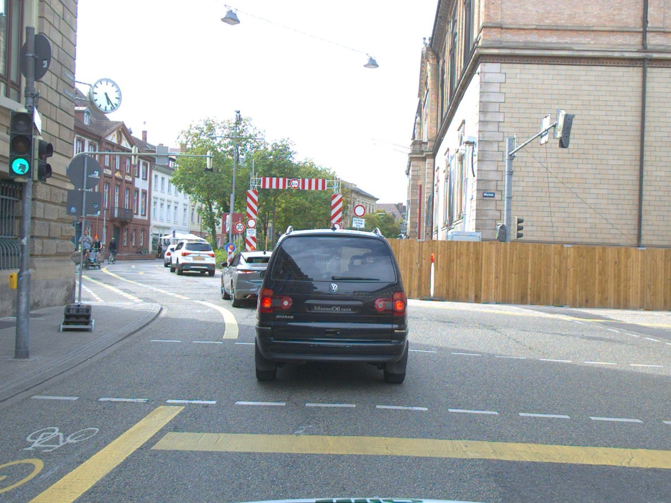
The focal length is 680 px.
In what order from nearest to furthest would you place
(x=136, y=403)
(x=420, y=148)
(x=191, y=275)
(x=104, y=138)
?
(x=136, y=403) < (x=191, y=275) < (x=420, y=148) < (x=104, y=138)

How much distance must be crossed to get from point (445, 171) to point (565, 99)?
16.2m

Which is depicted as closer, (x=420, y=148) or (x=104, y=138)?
(x=420, y=148)

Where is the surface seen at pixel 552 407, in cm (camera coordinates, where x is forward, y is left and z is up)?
(697, -222, -152)

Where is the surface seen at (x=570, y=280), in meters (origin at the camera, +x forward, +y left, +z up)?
(22.97, -7.98, -0.95)

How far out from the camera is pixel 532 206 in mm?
28175

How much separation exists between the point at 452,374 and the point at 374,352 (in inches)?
77.4

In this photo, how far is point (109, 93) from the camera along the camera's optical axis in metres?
17.8

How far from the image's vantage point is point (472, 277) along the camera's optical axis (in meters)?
23.2

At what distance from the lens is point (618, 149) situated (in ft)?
92.1

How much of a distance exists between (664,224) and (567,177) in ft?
14.6

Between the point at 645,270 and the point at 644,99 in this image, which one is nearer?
the point at 645,270

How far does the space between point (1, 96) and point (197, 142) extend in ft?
148

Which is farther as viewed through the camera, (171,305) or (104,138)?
(104,138)

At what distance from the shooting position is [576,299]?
903 inches

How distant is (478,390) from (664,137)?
24296 mm

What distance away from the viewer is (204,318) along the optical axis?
15157 mm

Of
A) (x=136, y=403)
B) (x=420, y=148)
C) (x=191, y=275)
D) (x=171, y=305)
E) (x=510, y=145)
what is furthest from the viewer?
(x=420, y=148)

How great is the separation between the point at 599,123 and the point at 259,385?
2452 centimetres

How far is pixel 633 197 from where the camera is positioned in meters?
28.1

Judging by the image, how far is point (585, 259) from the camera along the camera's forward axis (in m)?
23.0

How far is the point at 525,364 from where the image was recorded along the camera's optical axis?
9866mm

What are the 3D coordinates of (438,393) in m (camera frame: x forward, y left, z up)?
(7.41, -1.12, -1.48)
